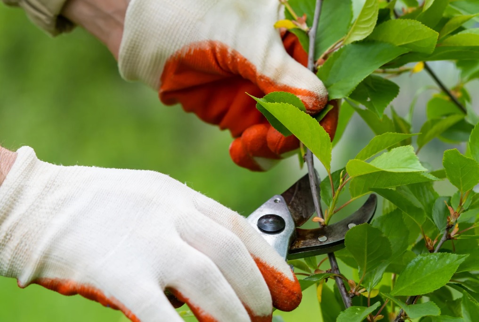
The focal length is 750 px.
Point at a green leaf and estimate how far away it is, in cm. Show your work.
Pixel: (361, 62)
Edges: (323, 82), (403, 48)
Size in the image = √((403 - 323)² + (82 - 48)²) = 87 px
Actual size ≈ 5.6 cm
Depth = focal length · actual size / size in the image = 750 · 5.6 / 87 = 48.3 cm
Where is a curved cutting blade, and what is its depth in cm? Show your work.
Pixel: (330, 233)
Edges: (288, 257), (377, 204)
Size in the image = √((377 - 288)² + (257 - 204)²) = 104 px
Actual size ≈ 6.5 cm
Depth = focal length · actual size / size in the image = 750 · 6.5 / 104 = 46.9 cm
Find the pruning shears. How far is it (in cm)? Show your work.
Pixel: (296, 215)
Edges: (248, 221), (369, 222)
Size in the image = √((369 - 248)² + (222 - 221)²) = 121 px
Actual size ≈ 7.7 cm
Depth = focal length · actual size / size in the image = 750 · 7.7 / 121 = 47.7 cm
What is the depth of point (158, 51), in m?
0.591
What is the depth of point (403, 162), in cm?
38.1
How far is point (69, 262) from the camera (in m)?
0.434
